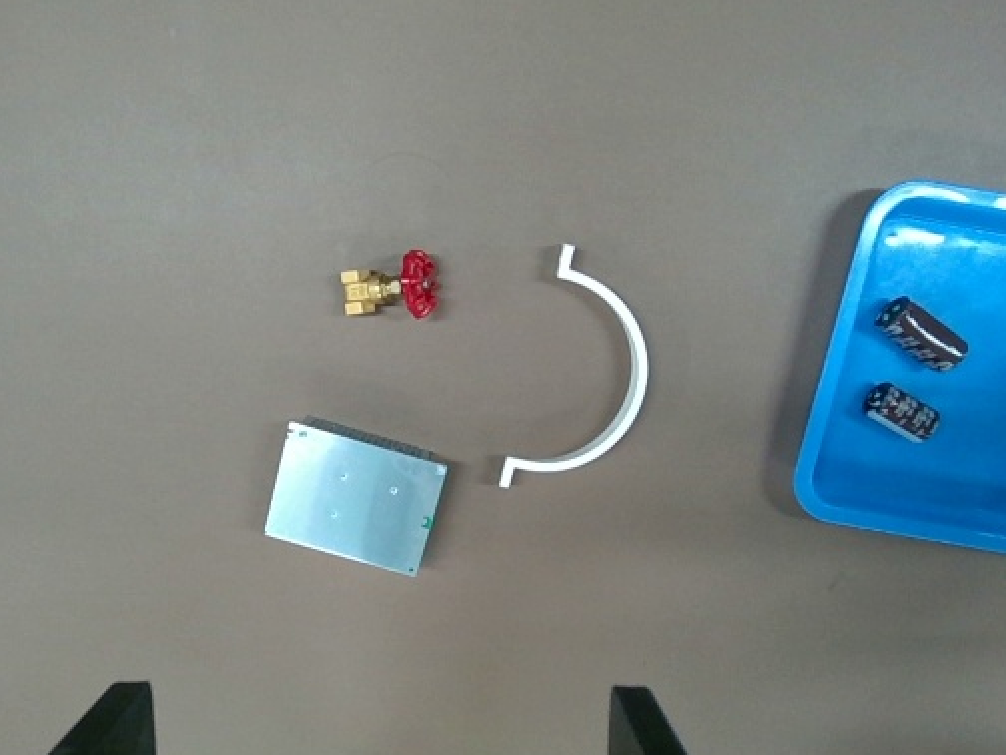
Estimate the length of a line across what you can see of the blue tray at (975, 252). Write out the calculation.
Physical size ≈ 26.3 cm
Edge pixels: (925, 537), (985, 191)
Apparent size = sqrt((985 - 925)^2 + (537 - 191)^2) = 351 px
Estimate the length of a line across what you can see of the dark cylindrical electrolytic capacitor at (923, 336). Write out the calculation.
Physical size ≈ 6.6 cm
Edge pixels: (887, 307), (957, 363)
Apparent size = sqrt((957 - 887)^2 + (363 - 307)^2) = 90 px
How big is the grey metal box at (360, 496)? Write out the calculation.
Physical size ≈ 13.0 cm
Edge pixels: (278, 473), (434, 517)
Apparent size = sqrt((434 - 278)^2 + (517 - 473)^2) = 162 px
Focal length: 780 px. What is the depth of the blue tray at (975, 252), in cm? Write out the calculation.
Depth = focal length * physical size / apparent size = 780 * 26.3 / 351 = 58.4 cm
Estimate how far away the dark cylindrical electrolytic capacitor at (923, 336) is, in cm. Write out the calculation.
Depth = focal length * physical size / apparent size = 780 * 6.6 / 90 = 57.2 cm
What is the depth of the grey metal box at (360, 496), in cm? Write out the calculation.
Depth = focal length * physical size / apparent size = 780 * 13.0 / 162 = 62.6 cm
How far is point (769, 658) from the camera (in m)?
0.670
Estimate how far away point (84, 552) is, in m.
0.689
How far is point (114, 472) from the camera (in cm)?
67.2
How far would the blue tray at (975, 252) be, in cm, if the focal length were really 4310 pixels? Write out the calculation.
Depth = focal length * physical size / apparent size = 4310 * 26.3 / 351 = 322.9 cm
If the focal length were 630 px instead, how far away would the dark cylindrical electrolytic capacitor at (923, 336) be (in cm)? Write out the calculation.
Depth = focal length * physical size / apparent size = 630 * 6.6 / 90 = 46.2 cm
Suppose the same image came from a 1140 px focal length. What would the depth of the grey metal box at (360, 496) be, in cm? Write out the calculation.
Depth = focal length * physical size / apparent size = 1140 * 13.0 / 162 = 91.5 cm
